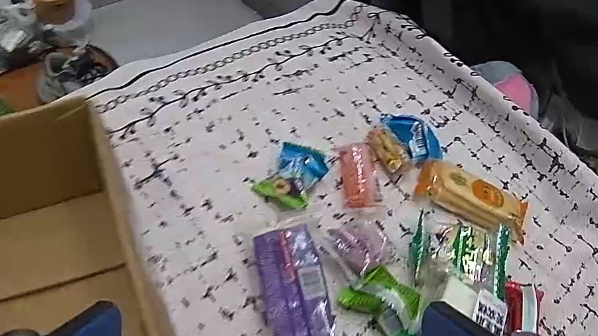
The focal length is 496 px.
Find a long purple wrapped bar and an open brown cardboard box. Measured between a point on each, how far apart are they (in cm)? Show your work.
Long purple wrapped bar: at (297, 307), depth ≈ 31.1 cm
Open brown cardboard box: at (12, 237), depth ≈ 33.2 cm
Difference in the image plane ≈ 21.4 cm
Depth difference = 33.2 − 31.1 = 2.1 cm
Distance = √(difference in the image plane² + depth difference²) = √(21.4² + 2.1²) = 21.5 cm
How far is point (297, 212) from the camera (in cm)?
38.6
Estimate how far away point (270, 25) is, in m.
0.547
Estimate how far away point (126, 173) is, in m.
0.386
